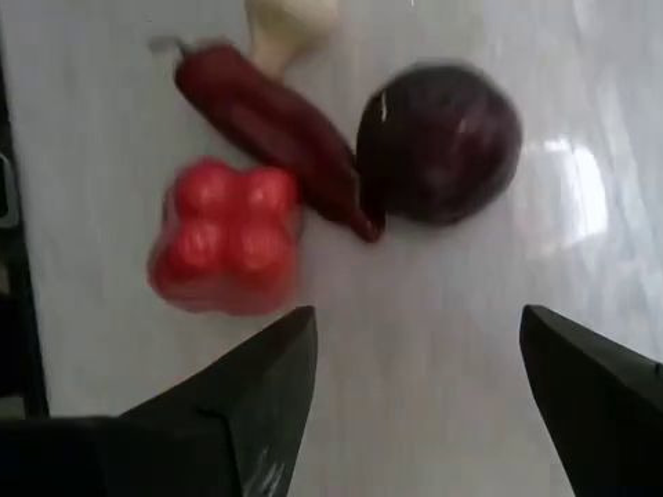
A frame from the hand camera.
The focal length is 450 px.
[request] At what distance from the camera does the spot at pixel [510, 478] appear?
[reply] 20.0 centimetres
[request] In this picture, how far from the camera is the spot at pixel [361, 207]?
[reply] 19.8 centimetres
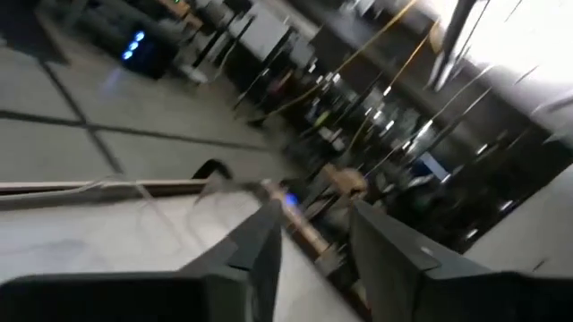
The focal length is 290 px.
[request] At what distance from the camera does the spot at pixel [465, 102] appear?
[reply] 432.5 centimetres
[request] In this picture, how far from the camera is the spot at pixel [498, 126]?
[reply] 430.2 centimetres
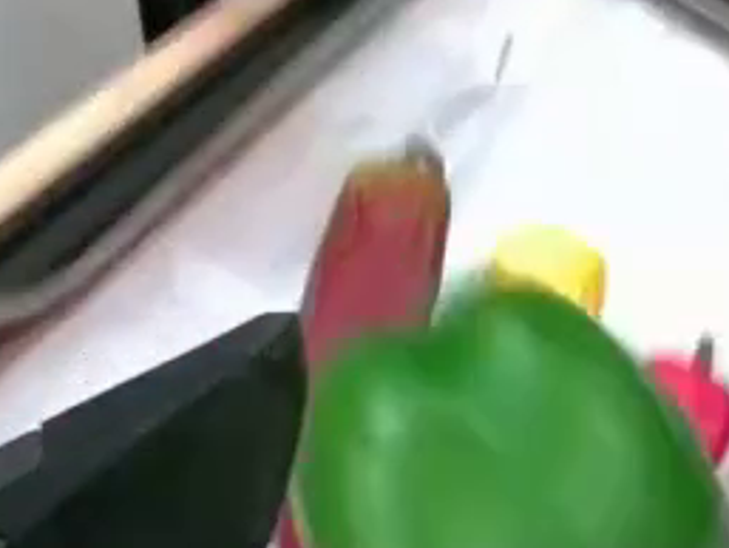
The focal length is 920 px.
[request] At what distance from the camera does the spot at pixel [625, 384] appear?
[reply] 17.7 centimetres
[request] In this picture, how far from the camera is the spot at pixel [347, 78]?
[reply] 32.3 centimetres
